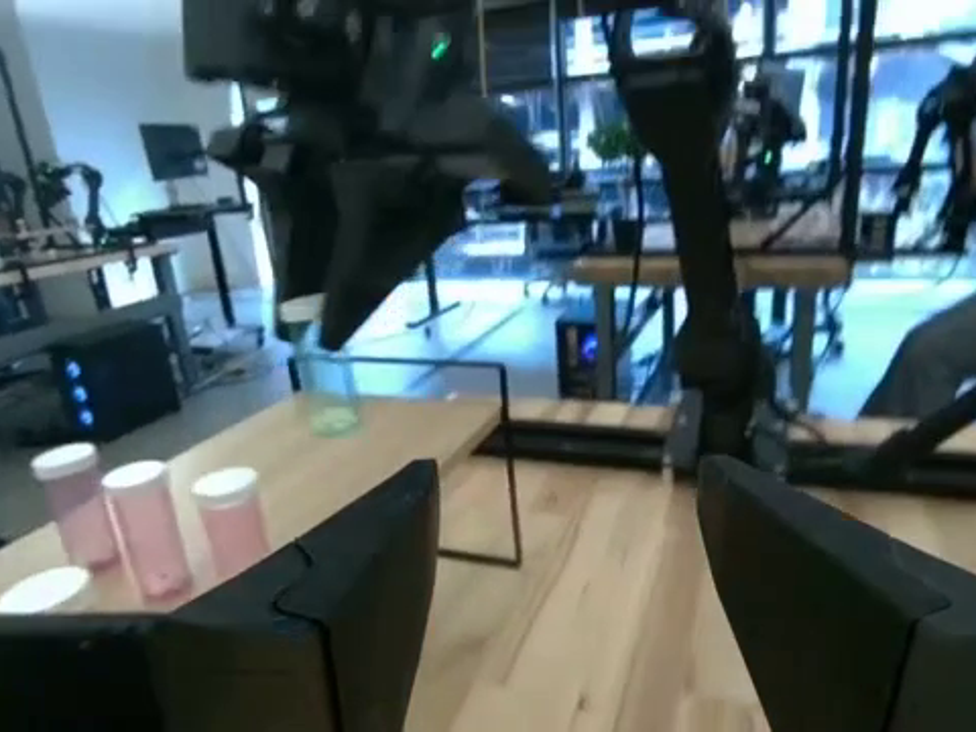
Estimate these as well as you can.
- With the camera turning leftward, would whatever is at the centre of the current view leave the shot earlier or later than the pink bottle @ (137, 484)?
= earlier
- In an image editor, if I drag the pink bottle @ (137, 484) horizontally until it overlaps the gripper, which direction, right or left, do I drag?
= right
